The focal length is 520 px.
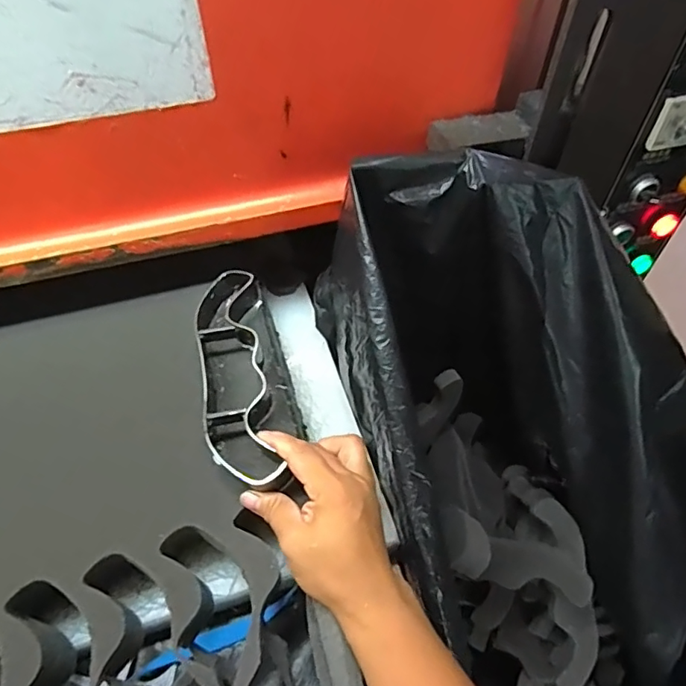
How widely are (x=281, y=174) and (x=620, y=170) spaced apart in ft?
1.111

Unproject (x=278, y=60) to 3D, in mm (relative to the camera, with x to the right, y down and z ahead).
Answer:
(-51, -222, 410)

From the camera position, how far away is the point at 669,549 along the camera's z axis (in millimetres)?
600

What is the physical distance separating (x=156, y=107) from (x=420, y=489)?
0.361 metres

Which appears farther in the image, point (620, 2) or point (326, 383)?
point (326, 383)

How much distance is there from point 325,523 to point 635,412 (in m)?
0.323

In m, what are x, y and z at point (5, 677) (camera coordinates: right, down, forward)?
(-0.212, 0.210, 0.327)

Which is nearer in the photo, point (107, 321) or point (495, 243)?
point (495, 243)

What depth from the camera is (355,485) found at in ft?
1.221

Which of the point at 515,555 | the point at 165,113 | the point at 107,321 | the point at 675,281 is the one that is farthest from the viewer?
the point at 675,281

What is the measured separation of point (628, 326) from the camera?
465mm

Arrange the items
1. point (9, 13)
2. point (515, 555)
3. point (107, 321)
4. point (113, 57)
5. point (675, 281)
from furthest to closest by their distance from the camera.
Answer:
1. point (675, 281)
2. point (515, 555)
3. point (107, 321)
4. point (113, 57)
5. point (9, 13)

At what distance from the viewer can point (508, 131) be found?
0.478m

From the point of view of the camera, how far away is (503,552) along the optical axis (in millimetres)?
591

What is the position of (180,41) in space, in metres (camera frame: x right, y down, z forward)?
(-0.118, -0.218, 0.378)

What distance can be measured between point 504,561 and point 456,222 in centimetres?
38.7

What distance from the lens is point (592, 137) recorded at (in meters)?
0.482

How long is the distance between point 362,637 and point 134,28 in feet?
1.436

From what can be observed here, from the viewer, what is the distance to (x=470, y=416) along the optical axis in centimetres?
68.3

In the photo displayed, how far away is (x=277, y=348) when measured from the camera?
1.662 feet

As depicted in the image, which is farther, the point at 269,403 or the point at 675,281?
the point at 675,281

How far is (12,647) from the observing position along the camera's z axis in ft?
1.109

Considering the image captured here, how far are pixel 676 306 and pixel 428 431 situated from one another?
1.178 meters
